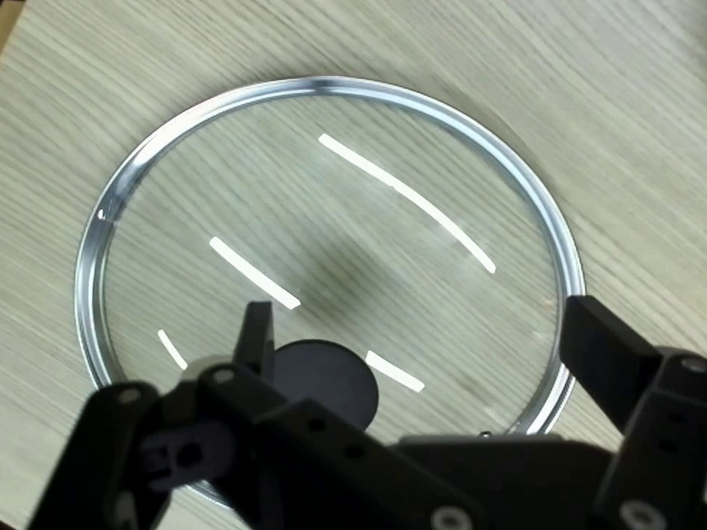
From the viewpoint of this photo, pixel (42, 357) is 12.6 inches away.
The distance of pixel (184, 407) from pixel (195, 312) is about 8.2 inches.
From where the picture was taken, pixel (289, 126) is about 10.5 inches away.
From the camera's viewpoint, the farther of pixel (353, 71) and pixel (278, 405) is pixel (353, 71).
